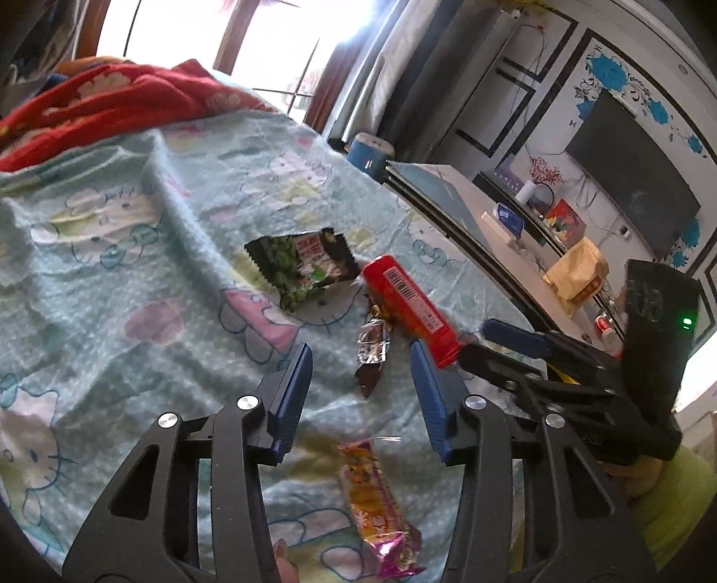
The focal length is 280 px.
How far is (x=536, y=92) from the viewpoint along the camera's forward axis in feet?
5.018

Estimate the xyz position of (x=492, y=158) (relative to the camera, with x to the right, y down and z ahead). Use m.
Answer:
(1.173, -1.122, 2.036)

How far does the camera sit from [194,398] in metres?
0.111

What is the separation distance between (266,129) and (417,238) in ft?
0.827

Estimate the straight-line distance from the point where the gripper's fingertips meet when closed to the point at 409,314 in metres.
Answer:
0.071

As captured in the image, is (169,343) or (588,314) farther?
(588,314)

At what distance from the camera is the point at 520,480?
0.147 meters

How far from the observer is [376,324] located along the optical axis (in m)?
0.177

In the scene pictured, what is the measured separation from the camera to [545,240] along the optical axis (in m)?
1.680

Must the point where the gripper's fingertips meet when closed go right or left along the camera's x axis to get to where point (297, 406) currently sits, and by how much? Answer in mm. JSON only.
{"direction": "left", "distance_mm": 22}

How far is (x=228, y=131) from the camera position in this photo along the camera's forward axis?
0.287m

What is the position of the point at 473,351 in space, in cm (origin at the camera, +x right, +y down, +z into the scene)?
(6.7, 3.8, 14.8)

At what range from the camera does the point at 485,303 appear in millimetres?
283

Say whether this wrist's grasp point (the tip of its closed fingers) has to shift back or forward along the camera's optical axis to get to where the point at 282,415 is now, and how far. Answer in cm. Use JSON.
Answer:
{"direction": "back", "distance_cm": 5.4}

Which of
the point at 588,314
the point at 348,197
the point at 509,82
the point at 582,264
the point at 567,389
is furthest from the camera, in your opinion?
the point at 509,82

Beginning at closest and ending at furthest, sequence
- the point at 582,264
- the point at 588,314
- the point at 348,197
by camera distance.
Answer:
1. the point at 348,197
2. the point at 582,264
3. the point at 588,314

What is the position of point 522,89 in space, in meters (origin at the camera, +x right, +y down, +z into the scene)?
(1.397, -1.677, 1.594)

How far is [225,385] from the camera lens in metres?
0.122

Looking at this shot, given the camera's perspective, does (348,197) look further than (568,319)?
No

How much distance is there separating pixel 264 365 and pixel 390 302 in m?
0.099

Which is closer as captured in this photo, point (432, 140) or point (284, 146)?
point (284, 146)

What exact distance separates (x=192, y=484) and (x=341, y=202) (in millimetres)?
280

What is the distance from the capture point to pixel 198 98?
0.886 feet

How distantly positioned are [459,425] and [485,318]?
22.5cm

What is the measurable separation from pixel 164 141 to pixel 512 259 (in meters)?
0.983

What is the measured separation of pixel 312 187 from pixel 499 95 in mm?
2479

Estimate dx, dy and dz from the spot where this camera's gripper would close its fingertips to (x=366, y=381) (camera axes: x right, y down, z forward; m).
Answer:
(0.005, 0.019, 0.018)
